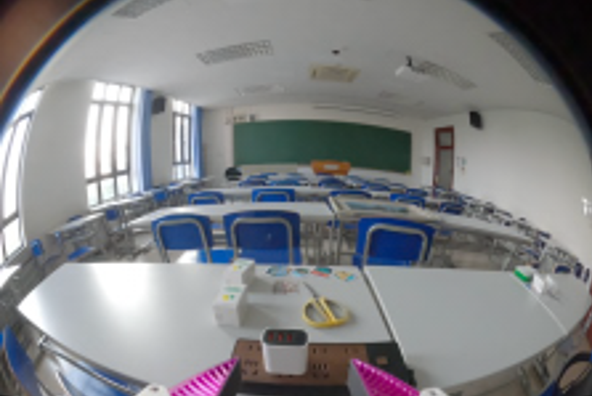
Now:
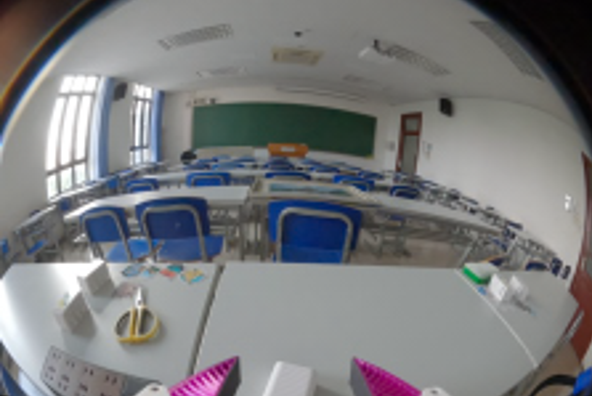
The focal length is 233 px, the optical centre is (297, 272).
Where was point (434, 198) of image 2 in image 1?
[471, 211]
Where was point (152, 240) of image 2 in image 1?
[238, 250]
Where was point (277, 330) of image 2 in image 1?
[430, 310]
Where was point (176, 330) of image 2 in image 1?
[363, 314]
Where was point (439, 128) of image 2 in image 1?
[471, 142]
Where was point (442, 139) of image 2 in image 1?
[474, 153]
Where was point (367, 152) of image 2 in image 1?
[405, 168]
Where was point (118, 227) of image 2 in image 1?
[201, 235]
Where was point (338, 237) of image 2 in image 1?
[414, 251]
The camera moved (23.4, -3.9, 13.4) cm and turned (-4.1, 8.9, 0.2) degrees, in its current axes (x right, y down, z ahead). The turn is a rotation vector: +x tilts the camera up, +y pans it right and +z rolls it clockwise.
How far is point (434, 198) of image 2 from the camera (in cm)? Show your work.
In image 1: (471, 211)
Lens distortion: too large to triangulate
Depth ≈ 385.4 cm
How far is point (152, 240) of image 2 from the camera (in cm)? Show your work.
In image 1: (238, 250)
Lens distortion: too large to triangulate
Depth ≈ 98.8 cm
